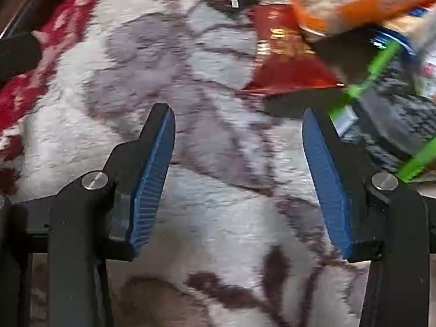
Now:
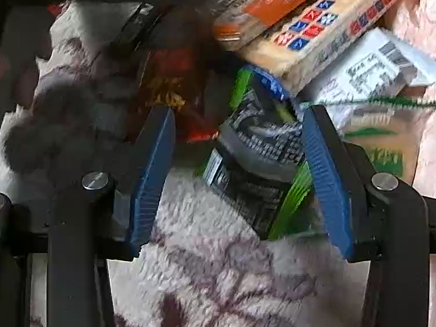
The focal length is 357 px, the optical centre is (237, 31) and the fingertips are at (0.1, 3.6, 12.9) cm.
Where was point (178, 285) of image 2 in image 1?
[284, 237]
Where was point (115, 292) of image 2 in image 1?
[213, 248]
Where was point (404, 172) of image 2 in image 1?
out of view
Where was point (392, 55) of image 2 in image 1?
out of view
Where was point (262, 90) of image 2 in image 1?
[403, 56]
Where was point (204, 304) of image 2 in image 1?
[308, 256]
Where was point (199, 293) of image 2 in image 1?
[305, 245]
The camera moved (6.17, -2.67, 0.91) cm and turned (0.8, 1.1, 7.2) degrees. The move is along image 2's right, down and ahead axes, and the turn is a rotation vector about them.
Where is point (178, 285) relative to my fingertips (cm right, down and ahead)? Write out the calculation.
Match in image 1: (284, 237)
Lens distortion: too large to triangulate
Depth by eye ≈ 14.2 cm
Right of the camera ≈ -2.9 cm
Down from the camera ≈ 12.6 cm
From the fingertips = (right, down, depth) - fingertips = (-2.9, 12.6, 14.2) - (0.1, 3.6, 12.9) = (-3.0, 9.0, 1.3) cm
Would closing now pinch that exact spot? no
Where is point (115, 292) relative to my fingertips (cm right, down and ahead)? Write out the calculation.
Match in image 1: (213, 248)
Lens distortion: too large to triangulate
Depth by eye ≈ 14.2 cm
Right of the camera ≈ -6.4 cm
Down from the camera ≈ 13.7 cm
From the fingertips = (right, down, depth) - fingertips = (-6.4, 13.7, 14.2) - (0.1, 3.6, 12.9) = (-6.5, 10.1, 1.3) cm
Would closing now pinch that exact spot? no
